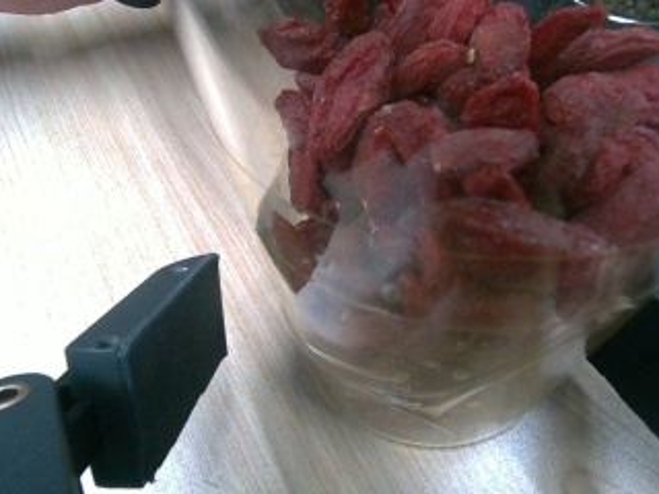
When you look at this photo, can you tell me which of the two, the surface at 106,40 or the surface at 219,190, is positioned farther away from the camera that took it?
surface at 106,40

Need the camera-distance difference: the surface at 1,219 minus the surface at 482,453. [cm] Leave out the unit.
5.8

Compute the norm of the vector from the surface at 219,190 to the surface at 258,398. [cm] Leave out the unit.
7.0

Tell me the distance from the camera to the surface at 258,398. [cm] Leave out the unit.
10.9

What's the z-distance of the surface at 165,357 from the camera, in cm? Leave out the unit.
7.1

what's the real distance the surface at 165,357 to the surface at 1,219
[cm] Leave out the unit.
11.6

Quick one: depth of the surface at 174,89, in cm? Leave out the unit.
18.4

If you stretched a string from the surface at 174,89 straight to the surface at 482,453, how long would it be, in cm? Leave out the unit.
16.9

